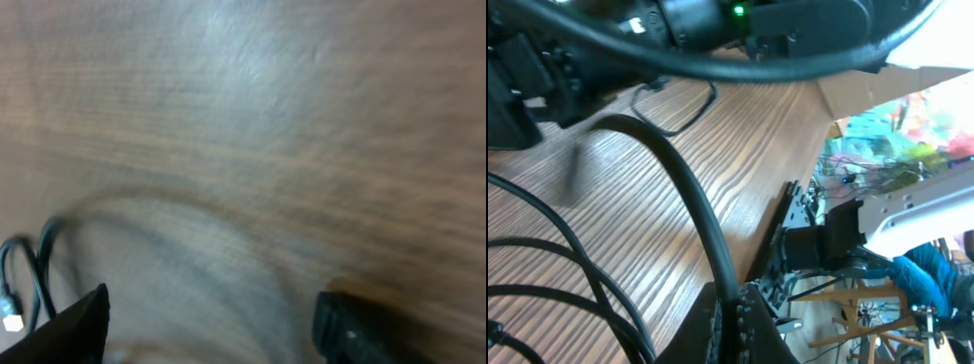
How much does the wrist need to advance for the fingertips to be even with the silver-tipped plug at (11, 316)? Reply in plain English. 0.121 m.
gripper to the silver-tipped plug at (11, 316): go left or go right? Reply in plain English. For the silver-tipped plug at (11, 316), it's left.
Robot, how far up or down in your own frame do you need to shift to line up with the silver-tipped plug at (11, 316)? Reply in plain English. Approximately 0.131 m down.
